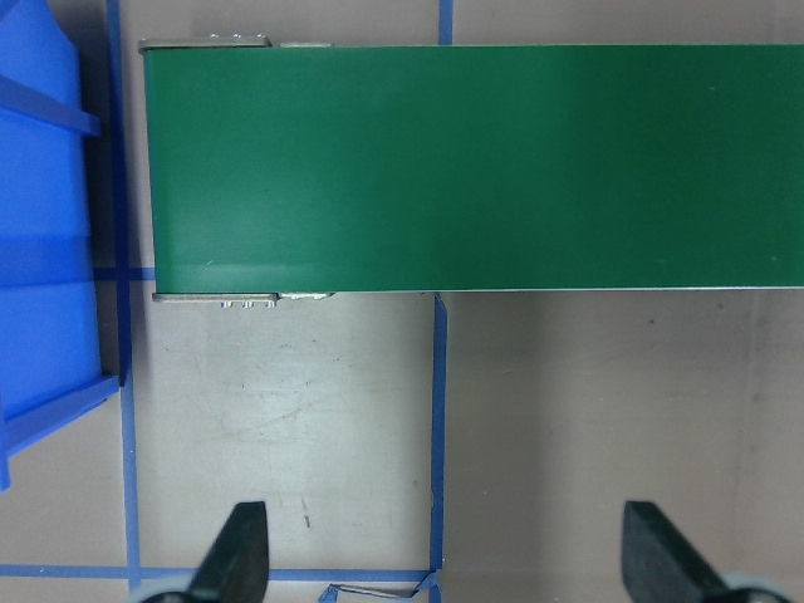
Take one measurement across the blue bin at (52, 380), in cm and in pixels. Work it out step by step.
Actual size ≈ 26.2 cm
Edges: (59, 29), (59, 427)
Apparent size = 427 - 29 = 398 px
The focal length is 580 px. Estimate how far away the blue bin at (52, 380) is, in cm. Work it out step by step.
Depth = focal length · actual size / apparent size = 580 · 26.2 / 398 = 38.2 cm
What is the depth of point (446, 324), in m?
0.445
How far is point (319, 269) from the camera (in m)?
0.370
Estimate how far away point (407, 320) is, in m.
0.444
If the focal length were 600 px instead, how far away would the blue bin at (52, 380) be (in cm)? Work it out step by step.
Depth = focal length · actual size / apparent size = 600 · 26.2 / 398 = 39.5 cm
